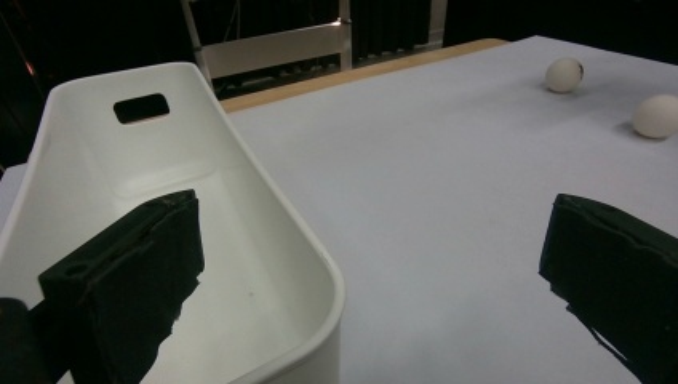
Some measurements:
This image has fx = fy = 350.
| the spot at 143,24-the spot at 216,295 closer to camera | The spot at 216,295 |
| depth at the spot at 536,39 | 61.9 centimetres |
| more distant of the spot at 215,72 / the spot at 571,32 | The spot at 215,72 |
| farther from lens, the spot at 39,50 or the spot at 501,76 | The spot at 39,50 |
